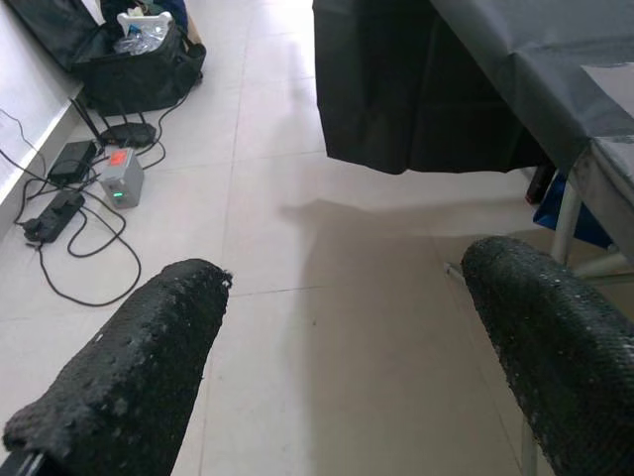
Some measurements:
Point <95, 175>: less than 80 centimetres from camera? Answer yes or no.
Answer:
no
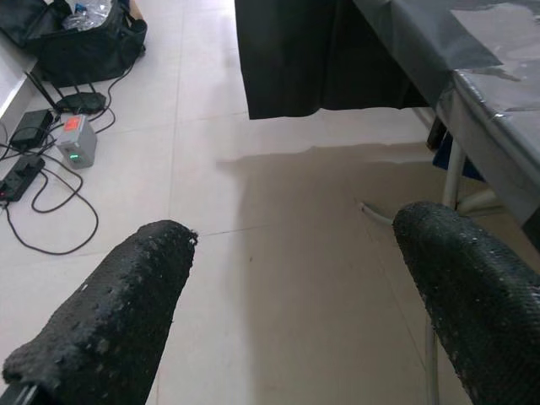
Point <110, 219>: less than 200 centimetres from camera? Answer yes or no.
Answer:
yes
